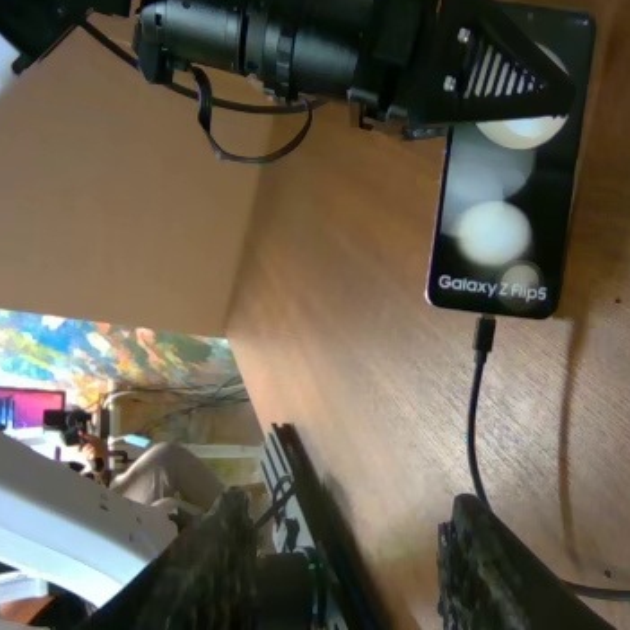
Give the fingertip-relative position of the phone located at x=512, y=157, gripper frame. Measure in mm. Right by 80 mm, up by 16 mm and forward by 232 mm.
